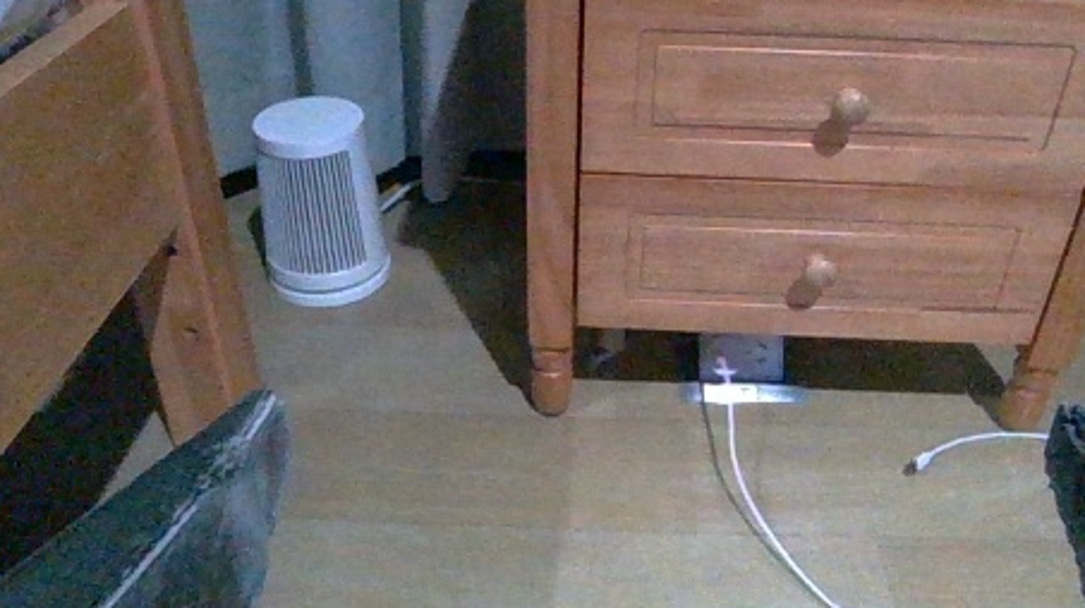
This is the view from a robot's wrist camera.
Question: In this picture, how far from the camera is the small white ribbed appliance seen at (324, 242)?
Answer: Estimated at 38.9 inches.

Question: Estimate the physical length of the small white ribbed appliance seen at (324, 242) from the picture.
Answer: 8.7 inches.

Question: Is the small white ribbed appliance seen at (324, 242)'s width bigger than 6 inches? True or false?
Answer: False.

